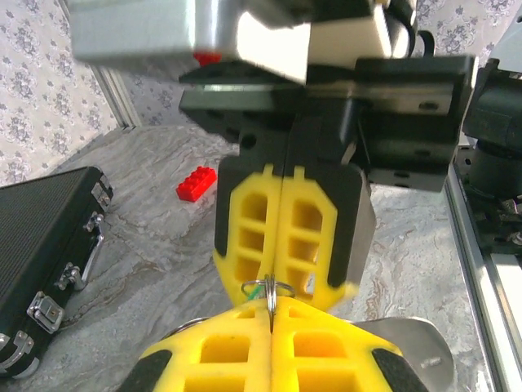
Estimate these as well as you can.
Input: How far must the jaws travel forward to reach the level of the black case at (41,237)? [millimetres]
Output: 238
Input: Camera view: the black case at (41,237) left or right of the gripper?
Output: left
